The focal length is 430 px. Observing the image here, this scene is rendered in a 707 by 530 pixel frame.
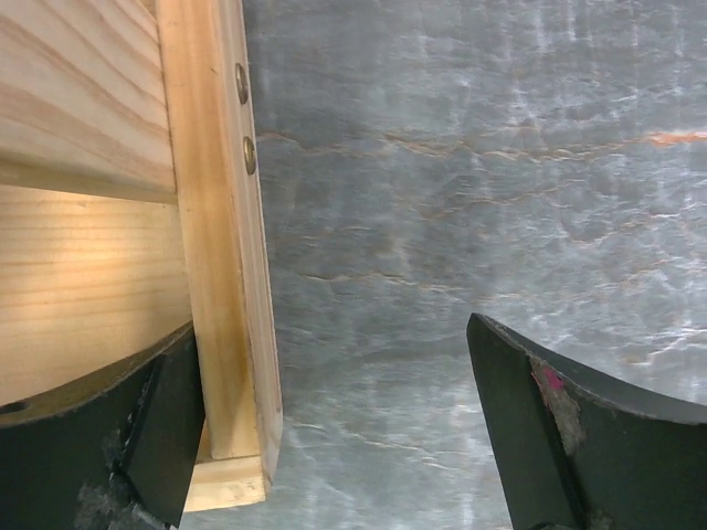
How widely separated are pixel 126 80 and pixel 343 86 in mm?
87

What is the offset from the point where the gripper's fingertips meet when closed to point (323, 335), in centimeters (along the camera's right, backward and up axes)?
(-1.0, -2.9, -0.8)

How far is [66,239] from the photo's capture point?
16.2 centimetres

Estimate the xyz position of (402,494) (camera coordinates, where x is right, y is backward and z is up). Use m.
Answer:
(0.022, -0.187, -0.100)

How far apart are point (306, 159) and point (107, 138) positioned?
8.4 centimetres

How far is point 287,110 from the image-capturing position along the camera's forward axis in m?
0.168

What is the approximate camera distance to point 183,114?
0.388ft

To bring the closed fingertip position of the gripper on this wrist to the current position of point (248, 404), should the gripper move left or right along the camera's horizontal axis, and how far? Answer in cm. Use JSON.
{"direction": "left", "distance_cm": 2.7}

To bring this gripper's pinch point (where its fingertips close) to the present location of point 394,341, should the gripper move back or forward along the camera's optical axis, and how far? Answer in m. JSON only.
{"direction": "forward", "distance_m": 0.031}

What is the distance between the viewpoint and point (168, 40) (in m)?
0.118

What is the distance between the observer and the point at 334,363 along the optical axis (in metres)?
0.179

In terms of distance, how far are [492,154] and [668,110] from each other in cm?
7.9

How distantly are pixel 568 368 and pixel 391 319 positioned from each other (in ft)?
0.294

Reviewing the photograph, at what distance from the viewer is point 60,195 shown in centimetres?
16.1

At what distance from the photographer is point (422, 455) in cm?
18.6

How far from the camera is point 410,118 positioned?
17.1cm

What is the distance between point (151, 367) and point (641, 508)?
0.098m

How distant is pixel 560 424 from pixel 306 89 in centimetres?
14.3

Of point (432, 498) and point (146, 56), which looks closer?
point (146, 56)

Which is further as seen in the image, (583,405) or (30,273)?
(30,273)

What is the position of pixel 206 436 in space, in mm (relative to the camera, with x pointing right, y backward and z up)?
(-42, -124, -49)

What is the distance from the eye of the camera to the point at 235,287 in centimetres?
12.1

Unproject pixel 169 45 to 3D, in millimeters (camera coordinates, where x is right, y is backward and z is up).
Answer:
(-50, -118, 61)

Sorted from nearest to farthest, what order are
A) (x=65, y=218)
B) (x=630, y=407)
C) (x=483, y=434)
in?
(x=630, y=407), (x=65, y=218), (x=483, y=434)

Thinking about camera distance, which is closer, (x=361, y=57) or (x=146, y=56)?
(x=146, y=56)

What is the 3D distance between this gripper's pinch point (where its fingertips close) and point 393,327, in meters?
0.037

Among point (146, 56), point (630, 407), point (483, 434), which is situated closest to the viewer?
point (630, 407)
